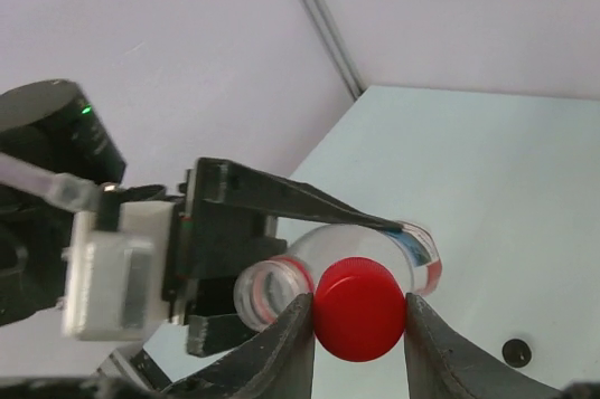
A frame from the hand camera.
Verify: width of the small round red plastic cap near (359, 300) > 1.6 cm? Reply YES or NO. YES
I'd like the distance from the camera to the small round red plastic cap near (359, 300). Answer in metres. 0.131 m
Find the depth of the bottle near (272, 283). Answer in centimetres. 19.2 cm
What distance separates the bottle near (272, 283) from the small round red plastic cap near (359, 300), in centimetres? 7.2 cm
